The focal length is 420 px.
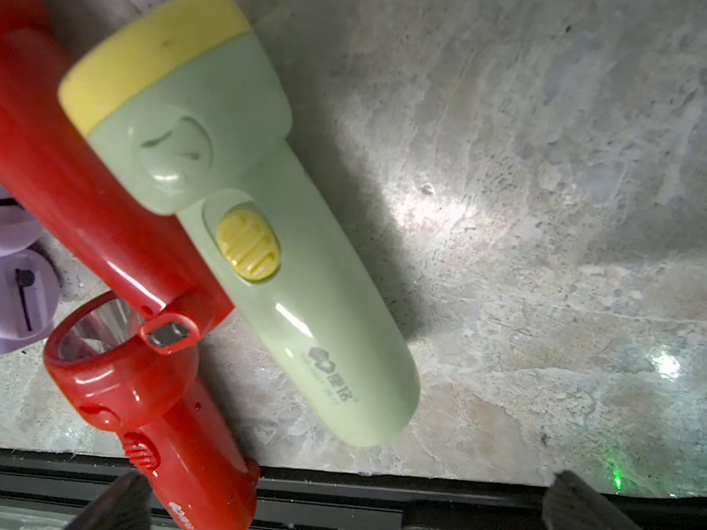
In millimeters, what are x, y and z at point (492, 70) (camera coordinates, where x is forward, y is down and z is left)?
(111, -48, -36)

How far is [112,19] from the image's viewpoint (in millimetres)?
120

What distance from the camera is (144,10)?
11.8 cm

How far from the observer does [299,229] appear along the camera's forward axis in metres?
0.101

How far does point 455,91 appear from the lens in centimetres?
11.5

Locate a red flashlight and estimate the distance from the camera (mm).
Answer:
(41, 146), 104 mm

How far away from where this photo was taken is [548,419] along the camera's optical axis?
16.5 cm

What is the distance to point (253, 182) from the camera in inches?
3.73

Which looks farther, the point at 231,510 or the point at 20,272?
the point at 231,510

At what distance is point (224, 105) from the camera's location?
0.086 metres

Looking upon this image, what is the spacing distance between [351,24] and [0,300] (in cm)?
15.1

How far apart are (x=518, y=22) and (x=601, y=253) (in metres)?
0.068

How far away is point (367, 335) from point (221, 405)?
0.114m

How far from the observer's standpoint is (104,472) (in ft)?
0.810

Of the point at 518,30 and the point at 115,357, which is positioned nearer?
the point at 518,30

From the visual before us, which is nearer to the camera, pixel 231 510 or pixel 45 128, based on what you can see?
pixel 45 128

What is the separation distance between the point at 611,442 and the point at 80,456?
27.9 centimetres

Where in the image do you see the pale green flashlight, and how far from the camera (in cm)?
(249, 223), 9.7 cm

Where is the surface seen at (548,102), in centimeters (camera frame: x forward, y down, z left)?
(11.3, -4.0, -5.2)
